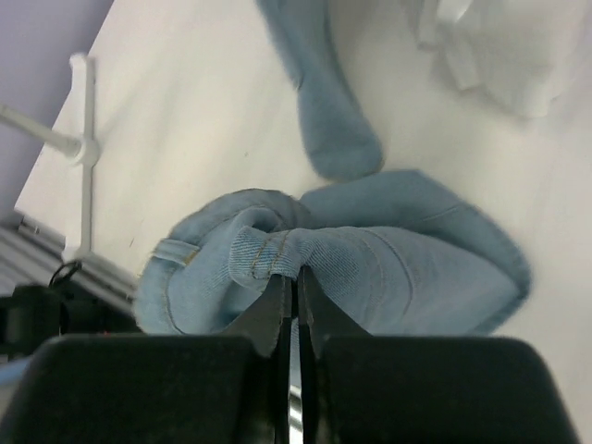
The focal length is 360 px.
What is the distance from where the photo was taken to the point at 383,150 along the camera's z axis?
0.46 meters

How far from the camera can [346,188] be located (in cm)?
44.4

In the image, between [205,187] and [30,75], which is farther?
[30,75]

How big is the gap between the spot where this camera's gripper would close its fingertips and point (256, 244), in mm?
21

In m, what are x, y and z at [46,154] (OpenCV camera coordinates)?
(-0.458, -0.129, 0.649)

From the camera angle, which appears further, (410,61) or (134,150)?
(134,150)

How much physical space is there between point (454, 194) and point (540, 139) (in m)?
0.11

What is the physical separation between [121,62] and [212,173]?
1.007ft

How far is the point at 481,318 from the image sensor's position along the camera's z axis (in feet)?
1.18

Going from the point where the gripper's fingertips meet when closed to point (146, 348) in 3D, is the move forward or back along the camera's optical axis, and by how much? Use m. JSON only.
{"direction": "back", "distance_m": 0.115}

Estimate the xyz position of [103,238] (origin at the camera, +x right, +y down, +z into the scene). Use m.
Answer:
(-0.311, 0.019, 0.569)

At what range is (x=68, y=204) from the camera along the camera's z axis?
58.1cm

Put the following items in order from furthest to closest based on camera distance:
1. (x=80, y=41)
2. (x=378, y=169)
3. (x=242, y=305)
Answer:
(x=80, y=41), (x=378, y=169), (x=242, y=305)

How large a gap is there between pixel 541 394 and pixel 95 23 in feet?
2.89

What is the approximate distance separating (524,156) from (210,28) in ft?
1.66

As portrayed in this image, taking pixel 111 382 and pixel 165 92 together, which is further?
pixel 165 92

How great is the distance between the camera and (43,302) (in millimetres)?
425

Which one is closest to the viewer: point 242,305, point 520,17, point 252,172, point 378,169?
point 242,305

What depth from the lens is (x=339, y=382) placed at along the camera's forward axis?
0.03m

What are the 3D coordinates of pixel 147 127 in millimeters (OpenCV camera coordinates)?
(-248, -161, 588)

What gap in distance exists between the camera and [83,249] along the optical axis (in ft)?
1.84

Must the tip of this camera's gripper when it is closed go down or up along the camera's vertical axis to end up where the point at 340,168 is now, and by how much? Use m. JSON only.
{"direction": "up", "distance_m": 0.090}

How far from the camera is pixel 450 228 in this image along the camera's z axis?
0.40 m

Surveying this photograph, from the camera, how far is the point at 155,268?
0.18m

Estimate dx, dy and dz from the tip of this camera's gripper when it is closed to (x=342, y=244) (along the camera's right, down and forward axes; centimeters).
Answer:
(2.1, -1.1, 1.2)

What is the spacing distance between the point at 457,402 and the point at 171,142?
594mm

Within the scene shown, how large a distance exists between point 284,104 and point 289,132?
0.04m
